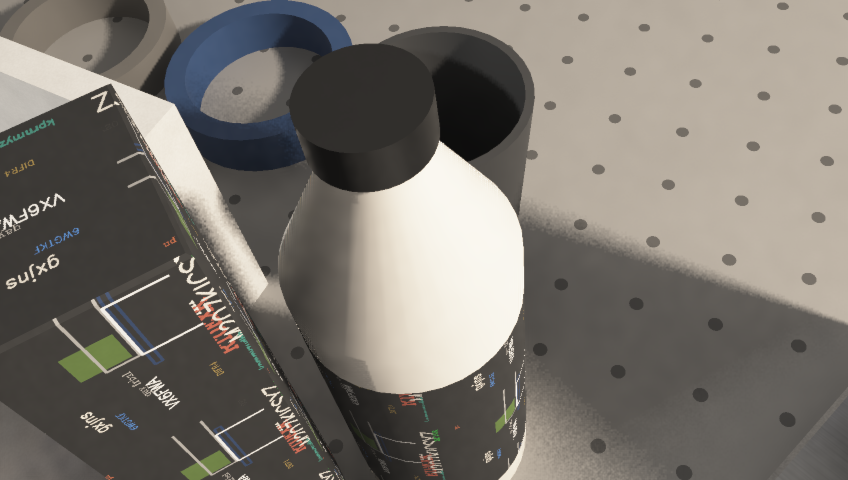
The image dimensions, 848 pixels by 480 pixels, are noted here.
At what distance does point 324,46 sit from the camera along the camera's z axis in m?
0.443

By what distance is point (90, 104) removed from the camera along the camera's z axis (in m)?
0.155

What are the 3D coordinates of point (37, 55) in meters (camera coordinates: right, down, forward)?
(-0.138, -0.066, 0.300)

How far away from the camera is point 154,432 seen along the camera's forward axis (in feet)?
0.551

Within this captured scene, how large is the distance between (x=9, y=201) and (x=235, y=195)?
0.266 m

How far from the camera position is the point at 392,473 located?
285mm

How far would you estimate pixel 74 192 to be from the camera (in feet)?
0.473

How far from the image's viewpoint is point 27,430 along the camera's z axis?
0.896ft

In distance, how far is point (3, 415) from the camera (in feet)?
0.856

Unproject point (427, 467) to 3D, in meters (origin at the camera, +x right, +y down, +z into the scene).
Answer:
(0.001, 0.073, 0.269)

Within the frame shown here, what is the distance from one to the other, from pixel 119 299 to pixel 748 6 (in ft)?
1.315

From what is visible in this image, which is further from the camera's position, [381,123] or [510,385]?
[510,385]

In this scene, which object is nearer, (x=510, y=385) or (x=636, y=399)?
(x=510, y=385)

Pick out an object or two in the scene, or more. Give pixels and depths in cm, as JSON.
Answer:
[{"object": "bottle", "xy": [405, 274], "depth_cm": 19.0}]

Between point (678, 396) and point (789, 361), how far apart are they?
0.155 ft

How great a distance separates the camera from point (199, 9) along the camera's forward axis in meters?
0.487

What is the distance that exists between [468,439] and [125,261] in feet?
0.482
